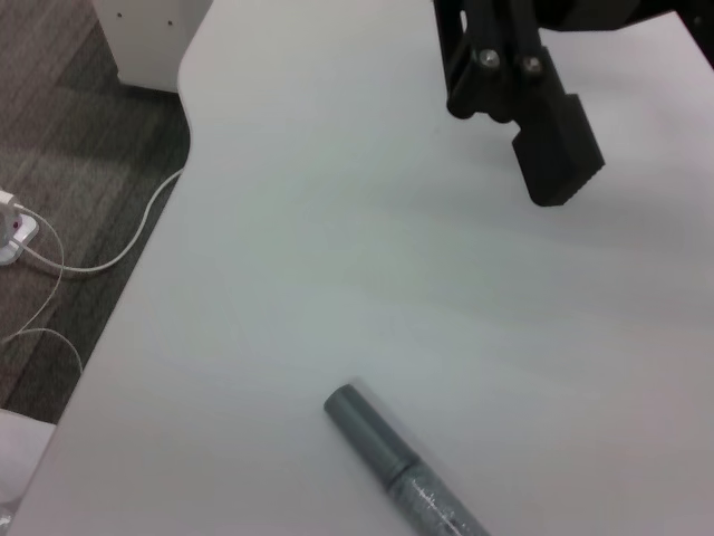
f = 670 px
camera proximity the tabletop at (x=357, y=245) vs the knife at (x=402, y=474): The knife
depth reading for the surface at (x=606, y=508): 20.2 cm
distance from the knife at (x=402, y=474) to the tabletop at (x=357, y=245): 9.1 cm
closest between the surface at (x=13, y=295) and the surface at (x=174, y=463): The surface at (x=174, y=463)
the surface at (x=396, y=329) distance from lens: 23.4 cm
